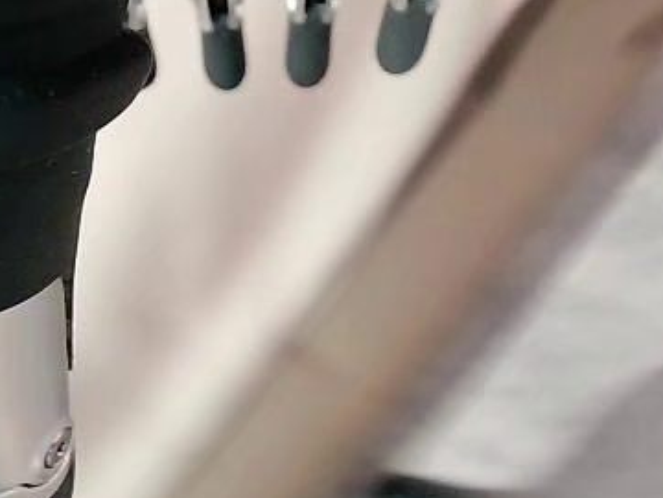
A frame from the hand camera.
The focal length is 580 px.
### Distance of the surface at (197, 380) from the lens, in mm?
Roughly 359 mm

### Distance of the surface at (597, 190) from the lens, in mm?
Roughly 676 mm

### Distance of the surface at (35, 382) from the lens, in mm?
Roughly 70 mm

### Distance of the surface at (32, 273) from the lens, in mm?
Roughly 64 mm

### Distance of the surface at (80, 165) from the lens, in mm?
Roughly 65 mm

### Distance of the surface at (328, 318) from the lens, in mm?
Roughly 415 mm

